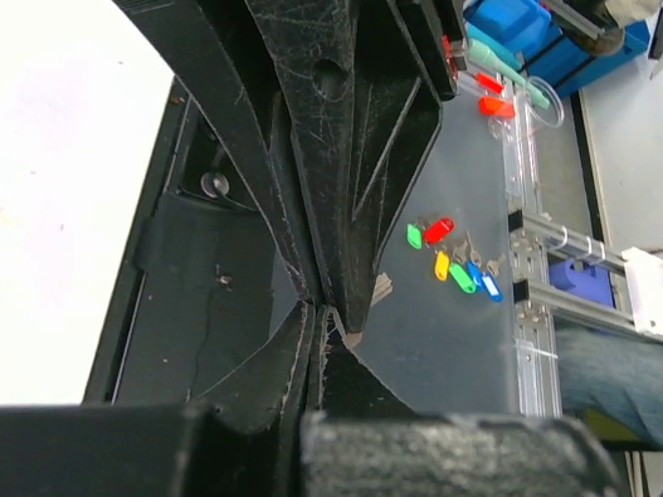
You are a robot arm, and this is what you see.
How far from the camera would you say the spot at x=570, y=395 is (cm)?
around 88.2 cm
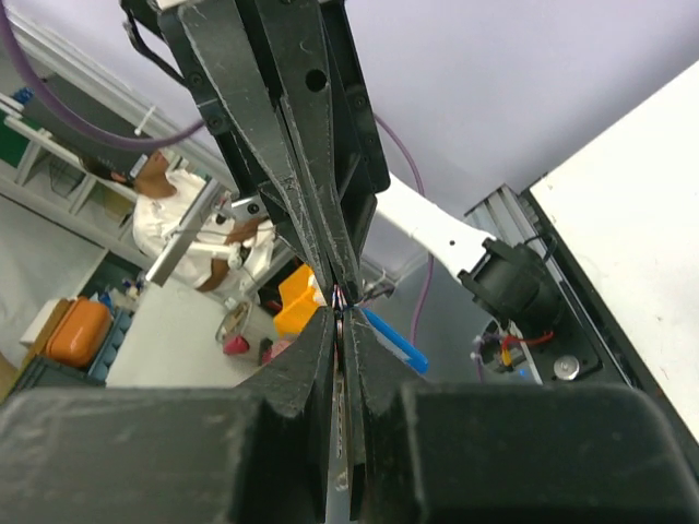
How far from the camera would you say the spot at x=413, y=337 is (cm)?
around 74.6 cm
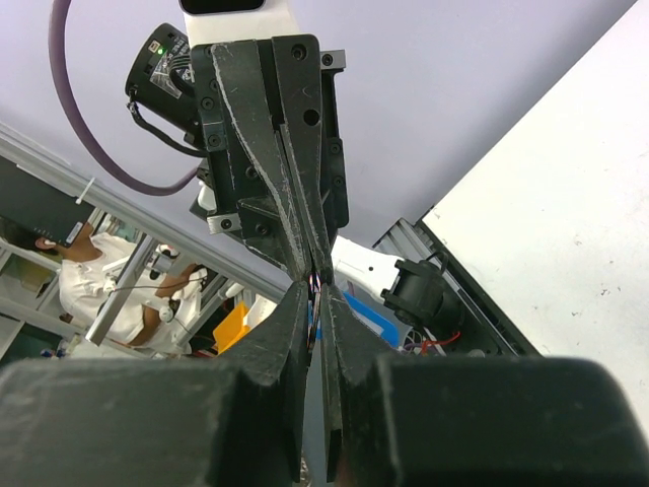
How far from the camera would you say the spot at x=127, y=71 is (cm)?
around 60.4 cm
